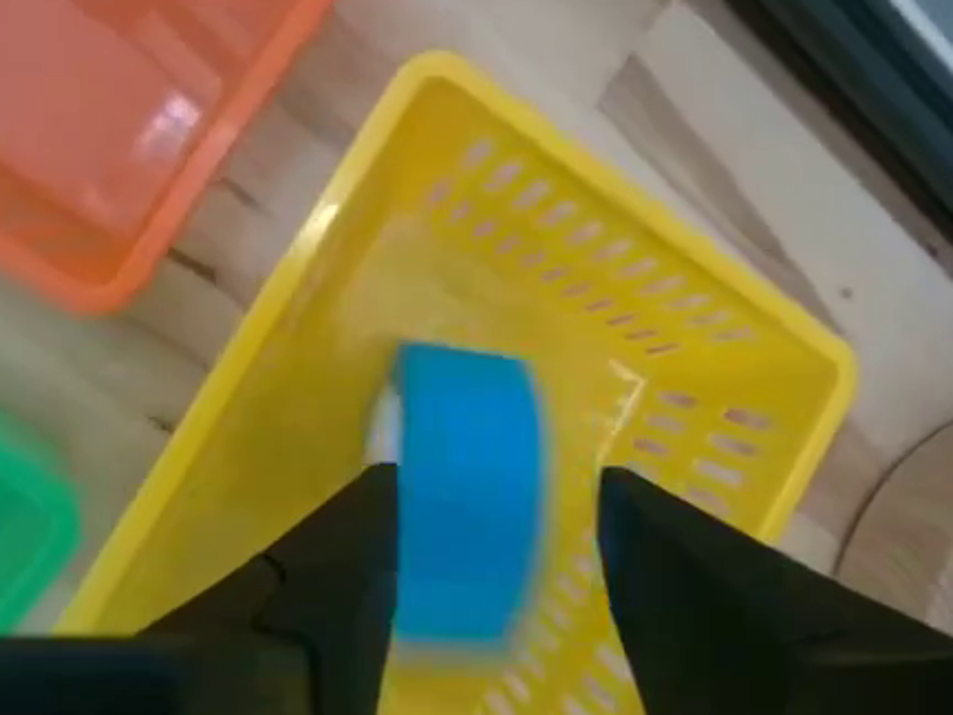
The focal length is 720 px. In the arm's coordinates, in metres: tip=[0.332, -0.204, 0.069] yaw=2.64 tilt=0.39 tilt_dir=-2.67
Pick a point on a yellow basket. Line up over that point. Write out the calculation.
Yellow basket: at (484, 243)
Where the gripper would land: (463, 468)
Gap right in the image ≈ 0.017 m
Gap up in the image ≈ 0.047 m
Image right, in the arm's axes = (cos(yaw), sin(yaw)) = (cos(2.64), sin(2.64)) = (-0.877, 0.481)
Image up, in the arm's axes = (-sin(yaw), cos(yaw)) = (-0.481, -0.877)
Move = gap right × image right + gap up × image up = 0.017 × (-0.877, 0.481) + 0.047 × (-0.481, -0.877) = (-0.038, -0.033) m
New position = tip + move = (0.332, -0.204) + (-0.038, -0.033) = (0.294, -0.237) m
Distance to move = √((-0.038)² + (-0.033)²) = 0.050 m
Lined up before moving (within 0.02 m)? 0.050 ≥ 0.02, so no
